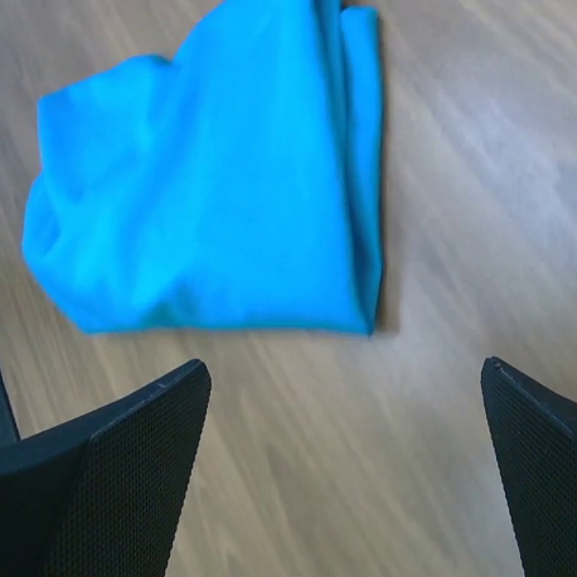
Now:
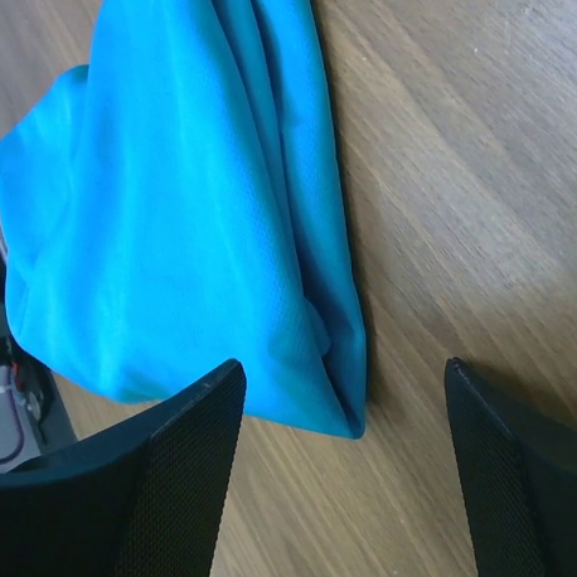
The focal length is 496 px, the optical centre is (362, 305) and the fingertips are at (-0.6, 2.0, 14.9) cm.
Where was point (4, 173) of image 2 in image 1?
[52, 120]
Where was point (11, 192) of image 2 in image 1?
[58, 136]
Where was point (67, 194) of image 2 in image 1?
[129, 147]
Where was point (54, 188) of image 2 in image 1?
[108, 141]
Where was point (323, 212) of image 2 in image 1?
[369, 188]
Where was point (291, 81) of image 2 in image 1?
[358, 96]
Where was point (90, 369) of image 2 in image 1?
[123, 290]
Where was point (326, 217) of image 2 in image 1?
[371, 192]
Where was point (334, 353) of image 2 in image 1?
[363, 281]
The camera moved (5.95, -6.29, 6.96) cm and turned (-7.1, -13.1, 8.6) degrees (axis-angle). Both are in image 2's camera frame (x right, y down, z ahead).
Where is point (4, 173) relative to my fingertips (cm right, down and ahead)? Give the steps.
In image 1: (52, 120)
Lens distortion: small
With the camera's turn undone = (52, 120) rotated by (7.1, 13.1, -8.6) degrees = (156, 110)
Parallax in x = 156 - 4 = 152 px
Pixels from centre = 156 - 362 = -206 px
Depth = (focal length · move right - pixels from centre · move ahead) / parallax = (496 · 5.95 - (-206) · 6.96) / 152 = (2951.2 - (-1433.76)) / 152 = 4384.96 / 152 = 28.8 cm
Right of the camera ≈ -21.1 cm
Down from the camera ≈ -7.8 cm
Offset = (right, down, depth) - fingertips = (-21.1, -7.8, 28.8) - (-0.6, 2.0, 14.9) = (-20.5, -9.8, 13.9) cm
Would the fingertips close on that exact spot? no
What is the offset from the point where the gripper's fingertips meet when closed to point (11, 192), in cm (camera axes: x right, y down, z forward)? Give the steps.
In image 1: (58, 136)
Lens distortion: small
With the camera's turn undone = (58, 136) rotated by (7.1, 13.1, -8.6) degrees = (164, 124)
Parallax in x = 164 - 11 = 153 px
Pixels from centre = 164 - 362 = -198 px
Depth = (focal length · move right - pixels from centre · move ahead) / parallax = (496 · 5.95 - (-198) · 6.96) / 153 = (2951.2 - (-1378.08)) / 153 = 4329.28 / 153 = 28.3 cm
Right of the camera ≈ -20.3 cm
Down from the camera ≈ -6.5 cm
Offset = (right, down, depth) - fingertips = (-20.3, -6.5, 28.3) - (-0.6, 2.0, 14.9) = (-19.7, -8.5, 13.4) cm
Would the fingertips close on that exact spot? no
